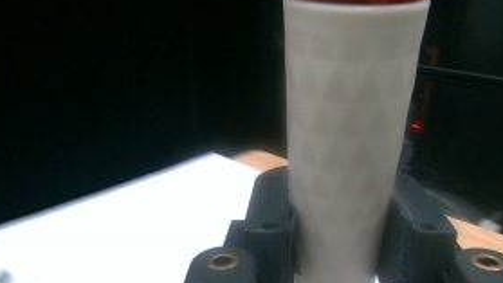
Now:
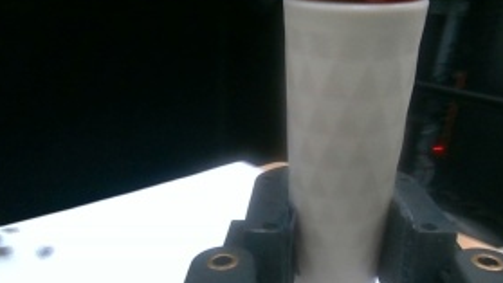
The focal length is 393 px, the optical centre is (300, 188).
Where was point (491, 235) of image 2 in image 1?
[472, 208]
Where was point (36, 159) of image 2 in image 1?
[4, 164]
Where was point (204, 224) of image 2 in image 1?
[180, 221]
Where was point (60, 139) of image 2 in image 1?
[28, 142]
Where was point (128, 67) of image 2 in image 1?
[94, 62]
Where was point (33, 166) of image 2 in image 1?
[1, 172]
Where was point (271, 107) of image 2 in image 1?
[245, 94]
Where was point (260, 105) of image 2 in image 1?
[234, 93]
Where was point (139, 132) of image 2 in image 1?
[111, 129]
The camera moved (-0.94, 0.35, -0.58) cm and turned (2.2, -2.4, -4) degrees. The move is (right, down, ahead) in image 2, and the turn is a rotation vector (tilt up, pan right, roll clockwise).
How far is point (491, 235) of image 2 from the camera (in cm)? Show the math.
Same point in image 1: (472, 208)
Lens distortion: small
Corrected for the turn = (472, 208) rotated by (-2.2, 2.4, 4) degrees = (490, 237)
Disparity in y = 237 - 235 = 2 px, too small to triangulate
Estimated depth ~ 176.6 cm
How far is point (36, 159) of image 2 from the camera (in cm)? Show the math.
Same point in image 1: (4, 164)
Lens distortion: small
Corrected for the turn = (4, 164) rotated by (-2.2, 2.4, 4) degrees = (31, 160)
Disparity in x = 31 - 36 = -5 px, too small to triangulate
Estimated depth ~ 98.7 cm
